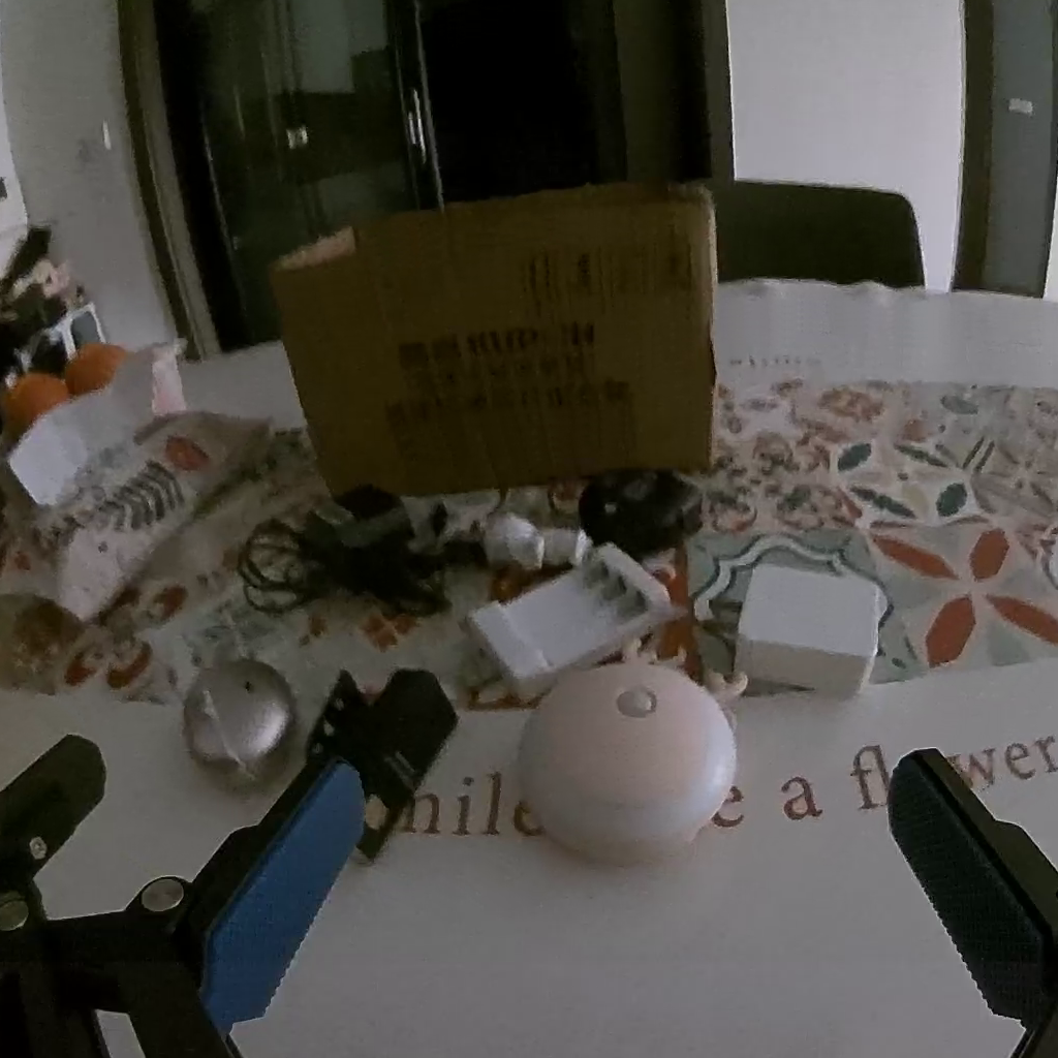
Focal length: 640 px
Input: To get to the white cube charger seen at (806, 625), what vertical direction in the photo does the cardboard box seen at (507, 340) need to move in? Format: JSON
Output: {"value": "down"}
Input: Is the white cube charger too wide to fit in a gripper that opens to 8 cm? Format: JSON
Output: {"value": false}
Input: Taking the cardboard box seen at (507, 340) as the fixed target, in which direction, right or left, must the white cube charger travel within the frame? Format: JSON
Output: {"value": "left"}
